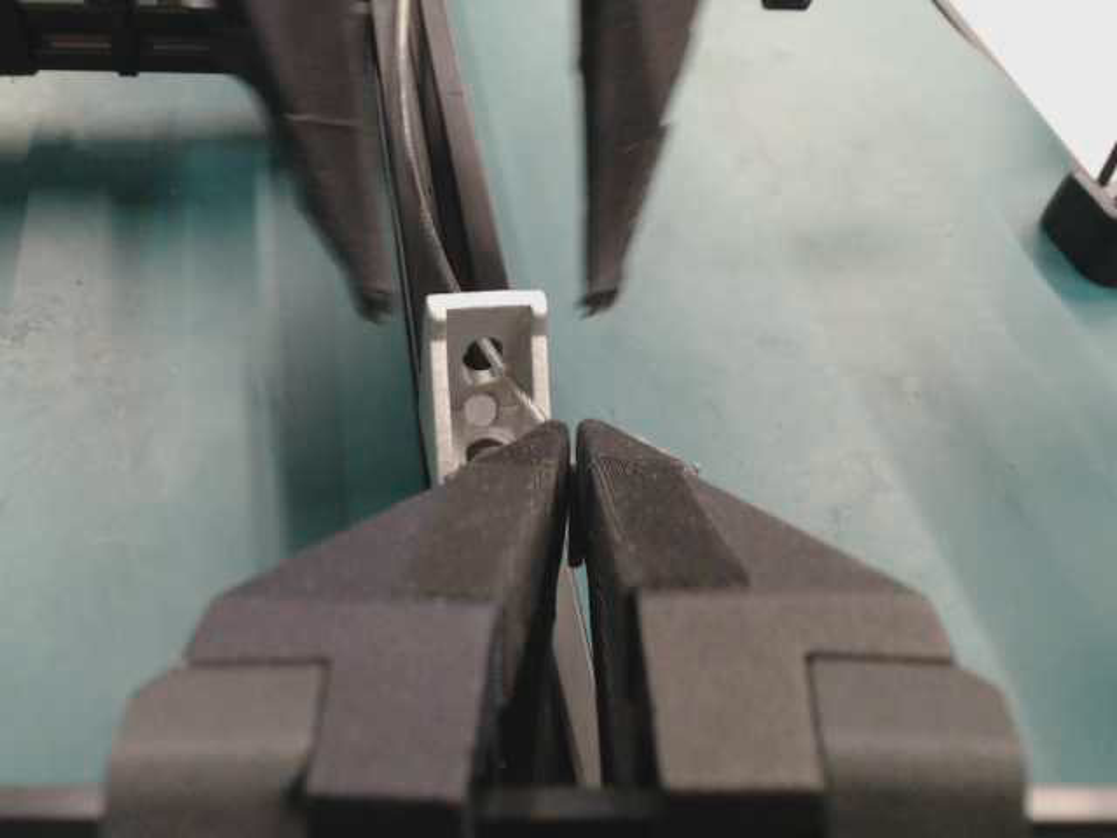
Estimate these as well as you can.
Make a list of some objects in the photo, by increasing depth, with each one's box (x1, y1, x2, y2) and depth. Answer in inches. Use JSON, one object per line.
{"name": "silver metal block", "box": [421, 292, 550, 484], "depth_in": 7.3}
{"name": "black metal rail", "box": [0, 0, 227, 75], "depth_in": 11.0}
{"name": "white board", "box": [949, 0, 1117, 176], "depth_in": 15.7}

